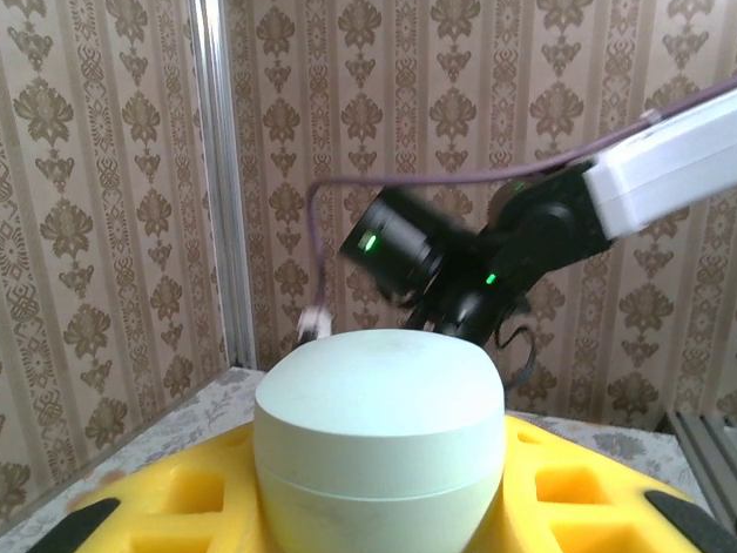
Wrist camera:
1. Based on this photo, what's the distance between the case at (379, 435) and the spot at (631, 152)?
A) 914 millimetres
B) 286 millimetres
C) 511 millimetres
B
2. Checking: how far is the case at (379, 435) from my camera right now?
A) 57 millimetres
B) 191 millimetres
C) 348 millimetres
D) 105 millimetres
A
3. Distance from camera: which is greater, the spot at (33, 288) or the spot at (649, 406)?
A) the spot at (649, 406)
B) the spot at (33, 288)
A
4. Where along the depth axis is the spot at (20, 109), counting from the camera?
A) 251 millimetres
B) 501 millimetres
B
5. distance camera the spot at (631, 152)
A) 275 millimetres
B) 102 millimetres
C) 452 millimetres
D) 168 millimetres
A
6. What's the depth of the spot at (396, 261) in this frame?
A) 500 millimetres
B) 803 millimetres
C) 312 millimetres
C
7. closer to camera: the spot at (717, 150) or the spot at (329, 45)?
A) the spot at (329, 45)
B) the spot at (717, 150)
B
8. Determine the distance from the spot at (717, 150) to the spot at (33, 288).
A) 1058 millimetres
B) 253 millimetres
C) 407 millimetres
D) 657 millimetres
D
